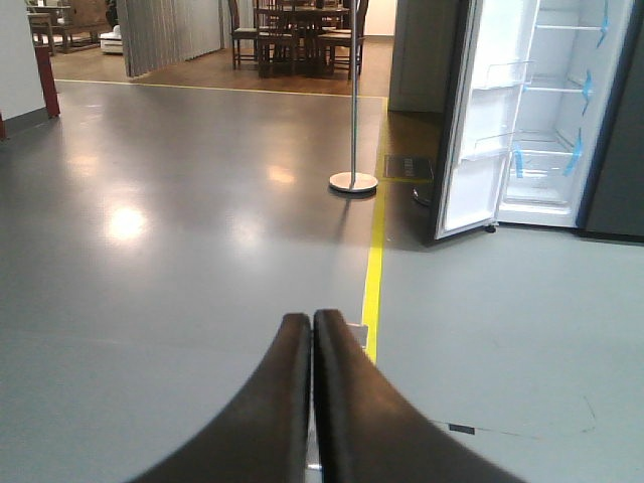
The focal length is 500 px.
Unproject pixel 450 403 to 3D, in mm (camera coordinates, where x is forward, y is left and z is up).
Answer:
(1300, -364, -477)

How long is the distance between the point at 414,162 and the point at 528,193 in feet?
3.16

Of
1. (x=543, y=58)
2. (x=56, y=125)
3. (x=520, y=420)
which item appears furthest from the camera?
(x=56, y=125)

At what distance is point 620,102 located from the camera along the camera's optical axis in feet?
6.36

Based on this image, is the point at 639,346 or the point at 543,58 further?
the point at 543,58

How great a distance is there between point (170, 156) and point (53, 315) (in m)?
1.73

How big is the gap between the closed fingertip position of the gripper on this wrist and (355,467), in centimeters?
6.1

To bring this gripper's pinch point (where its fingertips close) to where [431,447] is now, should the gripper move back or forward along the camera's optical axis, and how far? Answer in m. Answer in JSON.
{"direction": "back", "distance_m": 0.055}

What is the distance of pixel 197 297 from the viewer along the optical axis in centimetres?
171.4

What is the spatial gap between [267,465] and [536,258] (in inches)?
84.91

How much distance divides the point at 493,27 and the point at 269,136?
214.1cm

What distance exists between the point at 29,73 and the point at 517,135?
3.25 m

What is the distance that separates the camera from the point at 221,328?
155.7 cm

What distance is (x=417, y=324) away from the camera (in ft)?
5.26

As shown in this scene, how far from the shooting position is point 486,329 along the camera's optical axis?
158.4cm

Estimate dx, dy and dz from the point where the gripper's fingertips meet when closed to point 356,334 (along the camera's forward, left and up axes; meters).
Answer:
(1.425, -0.144, -0.328)

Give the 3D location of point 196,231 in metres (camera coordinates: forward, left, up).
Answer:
(2.196, 0.500, -0.056)

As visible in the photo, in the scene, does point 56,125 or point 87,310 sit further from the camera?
point 56,125

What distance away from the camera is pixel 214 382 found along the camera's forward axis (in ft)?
4.41

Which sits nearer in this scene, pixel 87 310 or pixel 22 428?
pixel 22 428

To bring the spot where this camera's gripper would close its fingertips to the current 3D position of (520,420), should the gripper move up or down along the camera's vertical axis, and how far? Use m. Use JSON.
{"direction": "down", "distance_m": 0.471}

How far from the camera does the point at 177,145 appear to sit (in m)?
3.44

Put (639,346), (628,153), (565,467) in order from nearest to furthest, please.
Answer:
(565,467) < (639,346) < (628,153)

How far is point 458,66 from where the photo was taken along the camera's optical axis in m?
1.77

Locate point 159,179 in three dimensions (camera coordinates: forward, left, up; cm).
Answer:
(280.8, 84.7, 22.3)

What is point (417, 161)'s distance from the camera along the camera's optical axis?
315.5 cm

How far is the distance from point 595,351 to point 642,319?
0.29m
